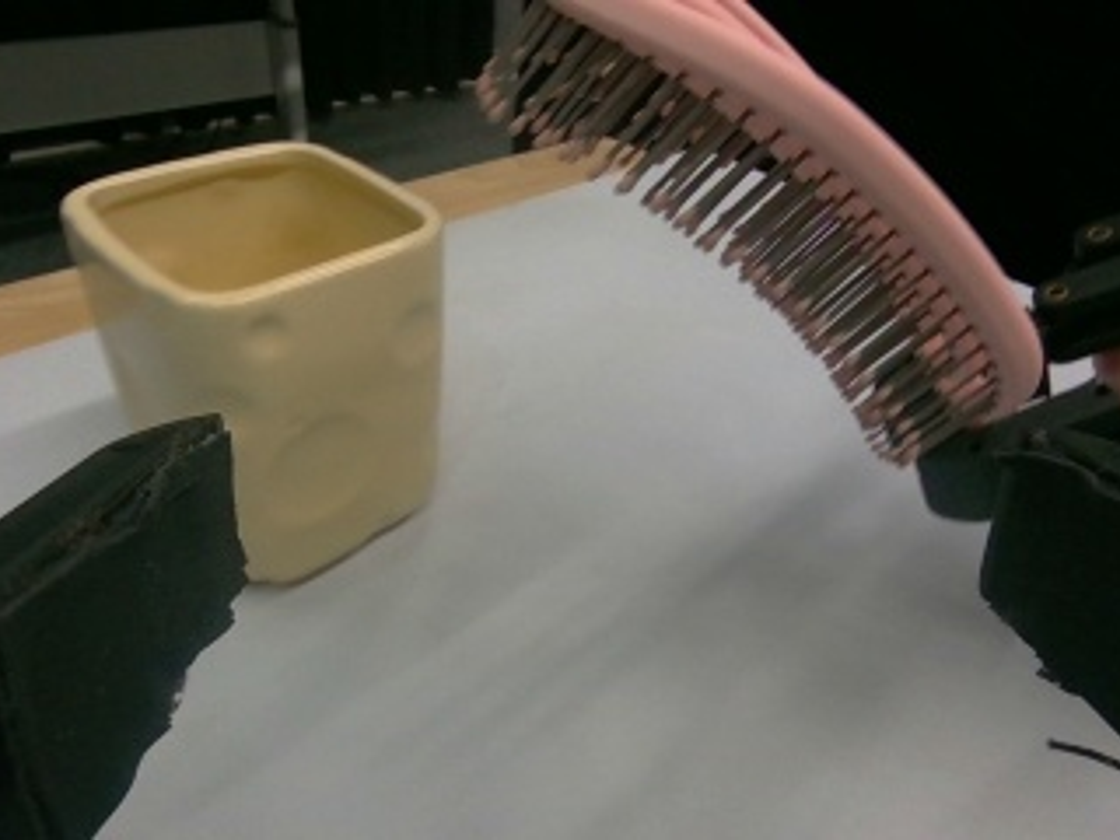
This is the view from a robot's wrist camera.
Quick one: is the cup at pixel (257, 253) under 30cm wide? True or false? True.
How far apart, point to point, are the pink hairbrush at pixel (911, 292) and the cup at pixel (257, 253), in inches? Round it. 8in.
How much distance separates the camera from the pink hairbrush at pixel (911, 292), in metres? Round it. 0.13m.
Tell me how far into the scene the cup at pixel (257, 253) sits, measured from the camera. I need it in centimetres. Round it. 26cm.
